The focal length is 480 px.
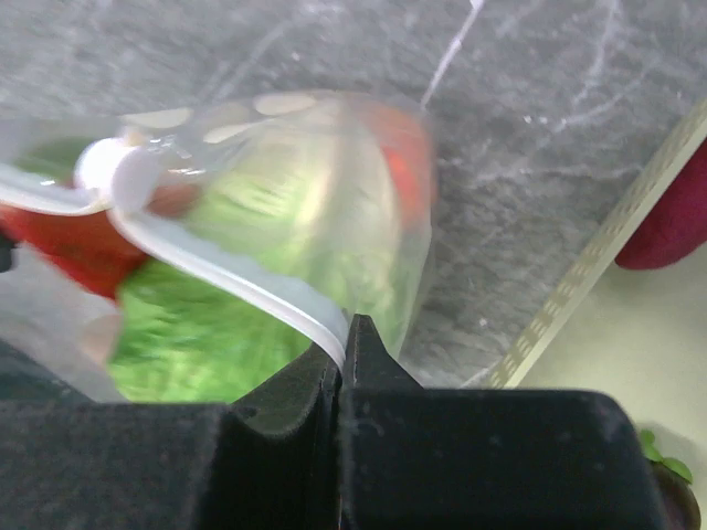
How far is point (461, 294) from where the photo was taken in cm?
34.1

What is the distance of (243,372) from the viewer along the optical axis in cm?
18.2

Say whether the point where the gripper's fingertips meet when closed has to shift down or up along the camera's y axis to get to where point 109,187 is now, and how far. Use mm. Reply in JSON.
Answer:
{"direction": "up", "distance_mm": 37}

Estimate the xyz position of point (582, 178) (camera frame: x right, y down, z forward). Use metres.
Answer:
(0.157, -0.059, 0.321)

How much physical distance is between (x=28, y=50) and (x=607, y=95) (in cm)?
44.9

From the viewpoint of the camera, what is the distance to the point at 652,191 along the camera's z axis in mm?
239

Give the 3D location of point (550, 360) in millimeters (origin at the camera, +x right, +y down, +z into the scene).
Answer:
(138, 67, 331)

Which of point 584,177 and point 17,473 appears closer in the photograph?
point 17,473

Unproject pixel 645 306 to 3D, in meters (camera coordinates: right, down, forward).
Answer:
(0.199, 0.028, 0.317)

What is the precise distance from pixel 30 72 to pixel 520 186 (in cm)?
40.1

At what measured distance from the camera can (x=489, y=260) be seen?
0.336m

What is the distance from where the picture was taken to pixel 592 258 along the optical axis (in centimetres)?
26.7

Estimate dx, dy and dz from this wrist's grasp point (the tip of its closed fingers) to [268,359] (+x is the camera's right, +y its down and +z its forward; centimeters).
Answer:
(-3.2, 1.8, 3.3)

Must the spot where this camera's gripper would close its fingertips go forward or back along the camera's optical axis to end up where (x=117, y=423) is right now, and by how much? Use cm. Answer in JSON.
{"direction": "back", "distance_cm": 11.6}

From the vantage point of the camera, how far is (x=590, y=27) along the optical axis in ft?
1.032

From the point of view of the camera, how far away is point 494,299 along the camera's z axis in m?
0.337

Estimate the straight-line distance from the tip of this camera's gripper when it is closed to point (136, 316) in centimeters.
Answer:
9.3

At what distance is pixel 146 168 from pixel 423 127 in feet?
0.806

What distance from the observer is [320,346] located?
11.2 cm

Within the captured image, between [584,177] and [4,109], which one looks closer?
[584,177]

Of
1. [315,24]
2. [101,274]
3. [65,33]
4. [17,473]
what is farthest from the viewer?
[65,33]

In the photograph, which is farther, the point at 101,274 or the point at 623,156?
the point at 623,156

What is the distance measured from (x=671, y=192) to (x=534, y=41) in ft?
0.454

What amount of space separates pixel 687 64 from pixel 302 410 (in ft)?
1.180

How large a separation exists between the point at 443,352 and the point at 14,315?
36.0 cm

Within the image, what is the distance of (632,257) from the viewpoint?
0.932ft

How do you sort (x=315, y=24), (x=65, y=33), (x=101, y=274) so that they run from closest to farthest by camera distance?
(x=101, y=274), (x=315, y=24), (x=65, y=33)
